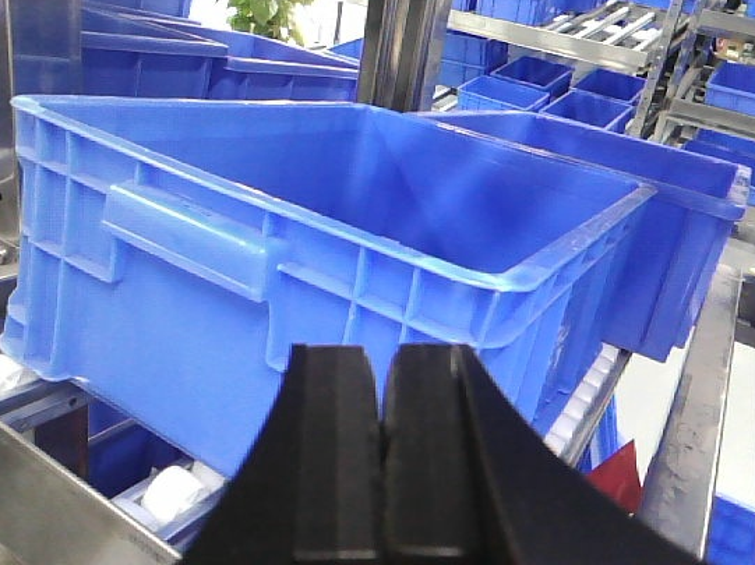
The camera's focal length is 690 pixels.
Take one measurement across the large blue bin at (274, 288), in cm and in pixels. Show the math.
Real size: about 40.6 cm
Opposite edges: (20, 275), (596, 306)
Apparent size = sqrt((596 - 20)^2 + (306 - 275)^2) = 577 px
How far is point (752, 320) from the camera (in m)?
1.007
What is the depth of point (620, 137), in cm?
103.6
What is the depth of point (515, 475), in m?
0.079
